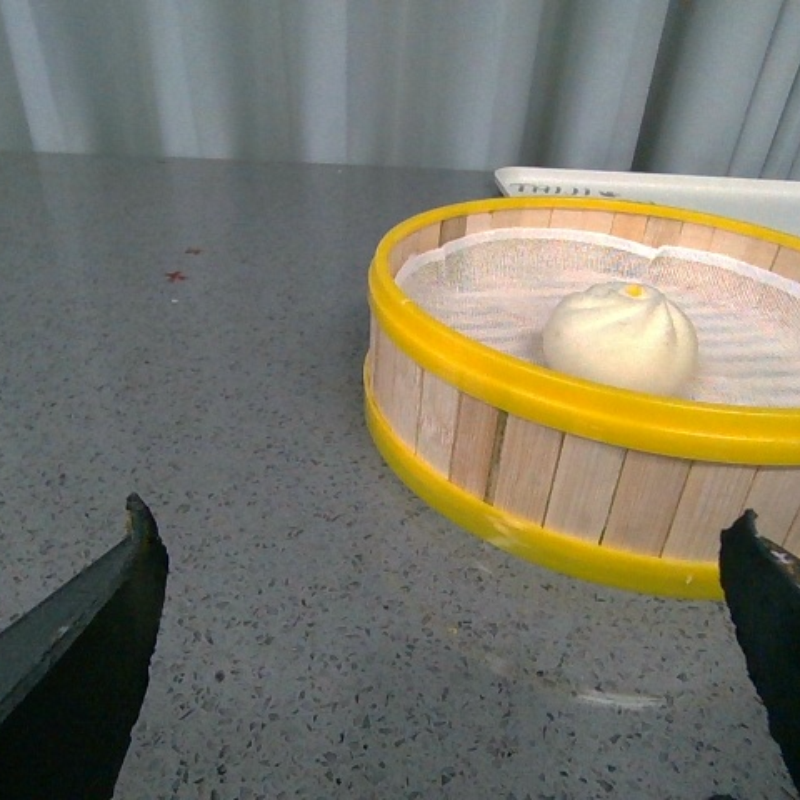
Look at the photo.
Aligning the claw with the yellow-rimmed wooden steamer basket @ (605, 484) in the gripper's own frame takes 2.3 inches to the right and 1.8 inches down.
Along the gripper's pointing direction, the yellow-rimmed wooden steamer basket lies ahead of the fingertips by 3.1 inches.
